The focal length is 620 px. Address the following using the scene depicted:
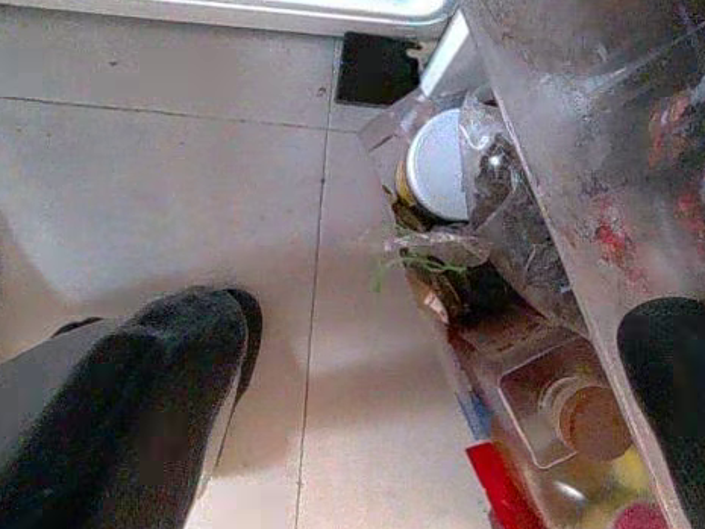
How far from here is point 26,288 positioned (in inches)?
24.29

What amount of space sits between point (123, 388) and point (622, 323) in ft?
0.25

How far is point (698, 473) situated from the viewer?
7.8cm

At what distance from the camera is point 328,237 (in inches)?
24.76

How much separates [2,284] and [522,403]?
52.5cm

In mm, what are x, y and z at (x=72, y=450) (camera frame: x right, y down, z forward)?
(-27, 18, 62)

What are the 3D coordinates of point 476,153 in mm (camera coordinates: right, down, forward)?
(71, -63, 348)

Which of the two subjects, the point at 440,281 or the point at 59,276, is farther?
the point at 59,276

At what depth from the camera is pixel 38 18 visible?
0.59 meters

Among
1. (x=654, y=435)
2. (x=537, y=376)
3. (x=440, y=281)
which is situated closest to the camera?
(x=654, y=435)

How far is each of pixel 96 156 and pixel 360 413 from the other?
1.206ft

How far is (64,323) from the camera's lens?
621mm

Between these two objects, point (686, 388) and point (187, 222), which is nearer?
point (686, 388)

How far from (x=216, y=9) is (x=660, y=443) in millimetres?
570

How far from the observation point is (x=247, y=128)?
0.61m

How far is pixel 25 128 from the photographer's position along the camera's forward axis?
0.60 meters

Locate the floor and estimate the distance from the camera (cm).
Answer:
(202,146), 61.3 cm

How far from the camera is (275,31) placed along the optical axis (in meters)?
0.60
